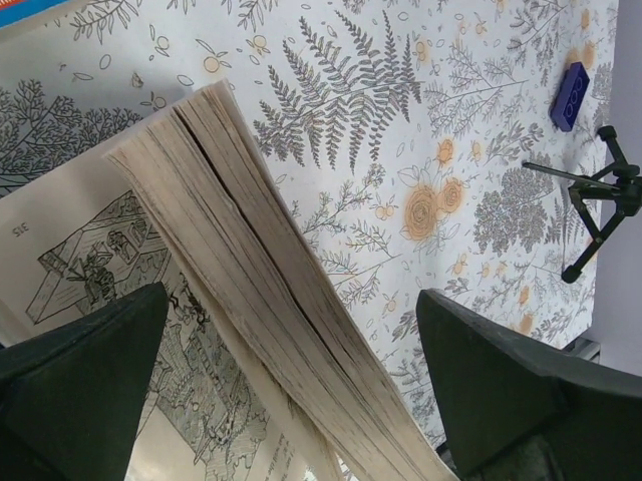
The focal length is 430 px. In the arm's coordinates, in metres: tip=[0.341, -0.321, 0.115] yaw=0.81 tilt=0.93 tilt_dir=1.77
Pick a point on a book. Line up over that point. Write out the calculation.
Book: pixel (101, 235)
Spot straight below the gripper: (287, 299)
Error right in the image ≈ -0.051 m
Error up in the image ≈ 0.023 m
Image right, in the arm's axes = (cos(yaw), sin(yaw)) = (cos(0.81), sin(0.81)) = (0.689, 0.724)
Image up, in the arm's axes = (-sin(yaw), cos(yaw)) = (-0.724, 0.689)
Move = error right * image right + error up * image up = -0.051 * (0.689, 0.724) + 0.023 * (-0.724, 0.689) = (-0.052, -0.021) m
Target = tip + move = (0.341, -0.321) + (-0.052, -0.021) = (0.289, -0.342) m
Length of the move = sqrt((-0.052)^2 + (-0.021)^2) = 0.056 m
Lined up to begin with (within 0.02 m)? 0.056 >= 0.02, so no
